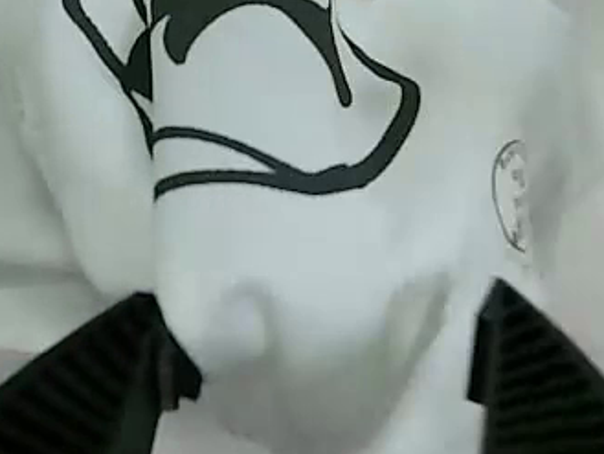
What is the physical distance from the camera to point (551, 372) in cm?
10.7

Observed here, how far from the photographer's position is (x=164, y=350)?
0.120 m

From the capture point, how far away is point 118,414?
0.102 metres

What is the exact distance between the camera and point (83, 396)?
4.00 inches

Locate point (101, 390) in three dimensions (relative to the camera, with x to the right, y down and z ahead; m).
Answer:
(-0.025, 0.021, 0.104)

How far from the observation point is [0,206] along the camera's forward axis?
10.52 inches

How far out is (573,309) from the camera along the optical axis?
26.5cm

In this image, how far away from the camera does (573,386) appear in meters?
0.104

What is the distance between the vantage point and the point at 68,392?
103mm

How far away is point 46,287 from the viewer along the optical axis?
27.2cm
